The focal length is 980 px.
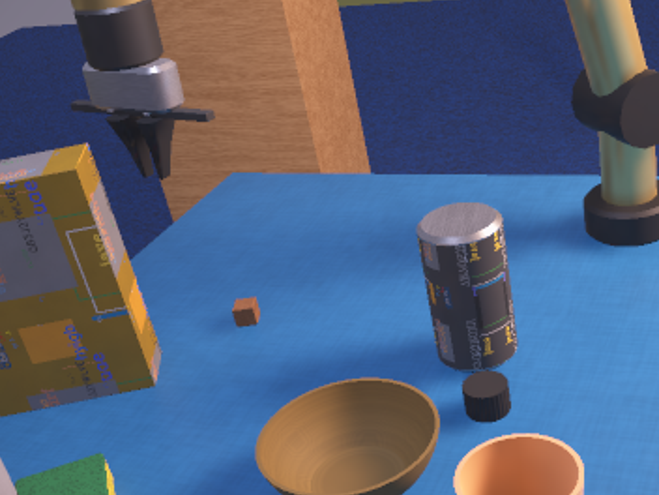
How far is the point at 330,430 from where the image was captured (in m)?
0.716

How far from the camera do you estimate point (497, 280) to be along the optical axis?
73.6 cm

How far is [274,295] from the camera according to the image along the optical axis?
0.952 metres

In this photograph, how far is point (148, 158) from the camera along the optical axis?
73.2cm

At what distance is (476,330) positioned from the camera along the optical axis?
748 millimetres

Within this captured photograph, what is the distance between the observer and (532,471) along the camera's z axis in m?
0.555

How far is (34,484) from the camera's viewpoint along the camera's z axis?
2.352ft

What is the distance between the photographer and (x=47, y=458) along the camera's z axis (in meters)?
0.788

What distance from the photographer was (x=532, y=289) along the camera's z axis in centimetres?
86.5
